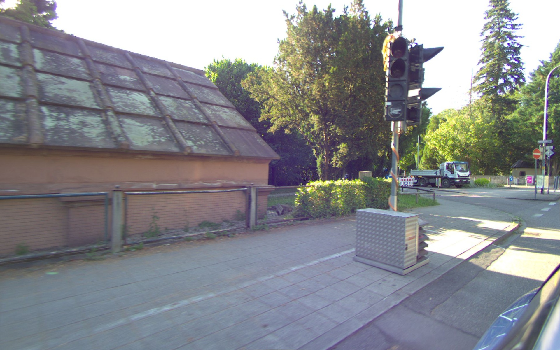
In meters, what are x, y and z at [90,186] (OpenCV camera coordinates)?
(-3.39, 0.26, 5.30)

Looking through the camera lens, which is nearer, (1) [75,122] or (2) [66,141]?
(2) [66,141]

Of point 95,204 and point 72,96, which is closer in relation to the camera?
point 95,204

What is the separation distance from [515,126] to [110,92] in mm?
55657

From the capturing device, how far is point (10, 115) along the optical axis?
188 inches

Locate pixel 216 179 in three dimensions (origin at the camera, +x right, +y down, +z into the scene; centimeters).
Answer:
(-147, 19, 709)

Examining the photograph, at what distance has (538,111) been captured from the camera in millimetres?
37936

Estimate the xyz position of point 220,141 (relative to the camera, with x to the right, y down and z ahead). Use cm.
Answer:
(-140, -74, 733)

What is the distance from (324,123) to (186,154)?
4886 millimetres

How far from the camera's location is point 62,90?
236 inches

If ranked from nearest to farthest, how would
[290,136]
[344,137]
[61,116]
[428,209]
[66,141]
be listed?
[66,141] < [61,116] < [344,137] < [428,209] < [290,136]

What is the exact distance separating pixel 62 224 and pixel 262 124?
21629mm

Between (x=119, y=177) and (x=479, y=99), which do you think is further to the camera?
(x=479, y=99)

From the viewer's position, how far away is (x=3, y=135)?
4354mm

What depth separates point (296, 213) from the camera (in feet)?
24.9

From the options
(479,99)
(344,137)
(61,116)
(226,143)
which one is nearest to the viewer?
(61,116)

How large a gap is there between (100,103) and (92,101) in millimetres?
141

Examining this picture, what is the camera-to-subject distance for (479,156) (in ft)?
146

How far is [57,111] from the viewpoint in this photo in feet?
17.7

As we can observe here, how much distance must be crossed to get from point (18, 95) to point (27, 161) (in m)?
1.42

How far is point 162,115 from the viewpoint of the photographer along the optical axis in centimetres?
697

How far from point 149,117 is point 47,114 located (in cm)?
193

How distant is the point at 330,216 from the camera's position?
7.95 m
